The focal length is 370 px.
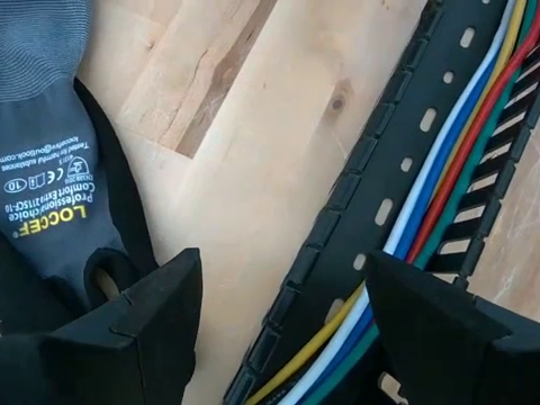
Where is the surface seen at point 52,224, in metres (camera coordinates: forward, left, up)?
(0.153, 0.094, -0.009)

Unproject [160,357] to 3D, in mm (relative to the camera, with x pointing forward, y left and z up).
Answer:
(67, 21, -29)

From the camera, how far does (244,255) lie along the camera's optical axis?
0.161 metres

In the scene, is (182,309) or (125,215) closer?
(182,309)

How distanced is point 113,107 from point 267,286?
0.113 meters

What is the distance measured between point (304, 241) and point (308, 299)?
2.5 centimetres

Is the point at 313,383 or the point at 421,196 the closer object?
the point at 313,383

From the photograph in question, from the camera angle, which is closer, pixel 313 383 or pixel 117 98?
pixel 313 383

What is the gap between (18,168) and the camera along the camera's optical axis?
161mm

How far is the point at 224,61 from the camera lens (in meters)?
0.181

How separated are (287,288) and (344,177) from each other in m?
0.057

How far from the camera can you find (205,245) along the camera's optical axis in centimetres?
16.2

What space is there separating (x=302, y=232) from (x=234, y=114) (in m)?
0.065

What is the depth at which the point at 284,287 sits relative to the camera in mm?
151

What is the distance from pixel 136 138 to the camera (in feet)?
0.564

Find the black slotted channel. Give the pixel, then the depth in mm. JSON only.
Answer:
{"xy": [345, 214], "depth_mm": 164}

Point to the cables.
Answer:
[458, 168]

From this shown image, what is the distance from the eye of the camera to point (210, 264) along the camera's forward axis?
16.0 cm

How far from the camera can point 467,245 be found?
141 mm
